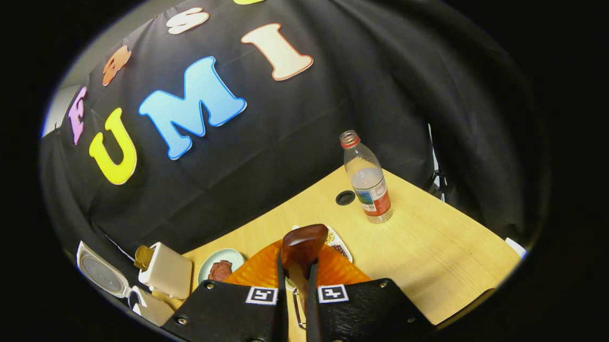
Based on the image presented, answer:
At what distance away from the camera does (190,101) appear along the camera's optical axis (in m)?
0.460

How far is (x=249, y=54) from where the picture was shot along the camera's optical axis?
46.3cm

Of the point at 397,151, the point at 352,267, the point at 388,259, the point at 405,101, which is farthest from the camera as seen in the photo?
the point at 397,151

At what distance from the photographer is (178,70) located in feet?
1.306

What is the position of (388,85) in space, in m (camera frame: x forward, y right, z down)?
(0.522, 0.323, -0.365)

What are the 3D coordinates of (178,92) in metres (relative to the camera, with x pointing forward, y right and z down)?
(0.431, -0.448, -0.318)

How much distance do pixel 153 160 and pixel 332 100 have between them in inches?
29.12

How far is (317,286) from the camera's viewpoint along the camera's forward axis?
0.072 metres

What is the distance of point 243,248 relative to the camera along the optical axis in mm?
457

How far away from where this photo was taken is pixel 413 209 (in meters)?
0.298

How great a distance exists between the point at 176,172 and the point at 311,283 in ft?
2.159

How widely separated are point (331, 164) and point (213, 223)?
22.54 inches

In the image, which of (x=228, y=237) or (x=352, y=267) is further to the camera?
(x=228, y=237)

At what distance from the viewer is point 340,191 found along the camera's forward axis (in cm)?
47.7

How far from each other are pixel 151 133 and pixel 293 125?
0.550 meters

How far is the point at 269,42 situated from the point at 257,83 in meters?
0.212

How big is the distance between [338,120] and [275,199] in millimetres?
430

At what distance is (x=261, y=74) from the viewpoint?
501mm

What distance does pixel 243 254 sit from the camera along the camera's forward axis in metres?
0.432

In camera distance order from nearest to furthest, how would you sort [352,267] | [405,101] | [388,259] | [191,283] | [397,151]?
[352,267] → [388,259] → [191,283] → [405,101] → [397,151]

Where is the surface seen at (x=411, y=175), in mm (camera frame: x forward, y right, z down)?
(617, 442, 21)

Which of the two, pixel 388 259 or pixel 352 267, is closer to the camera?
pixel 352 267
